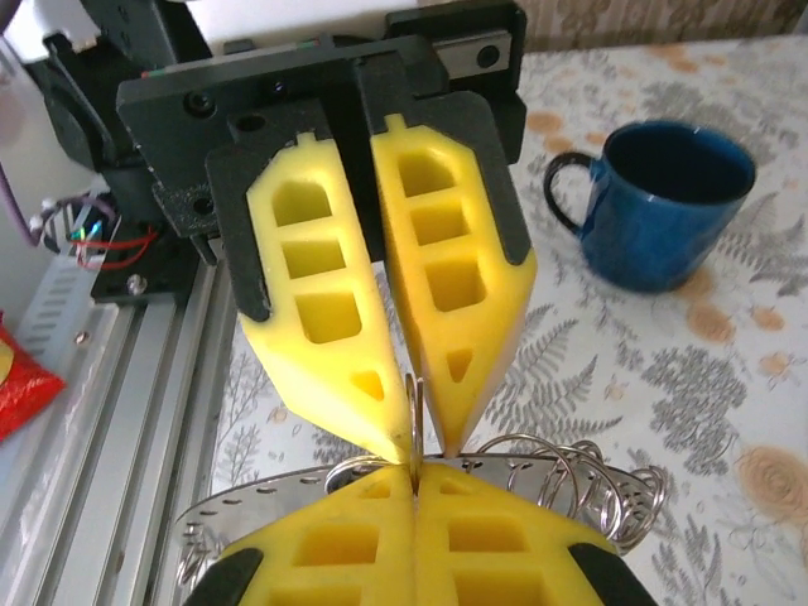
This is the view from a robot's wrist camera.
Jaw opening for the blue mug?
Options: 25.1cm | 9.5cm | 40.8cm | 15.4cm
9.5cm
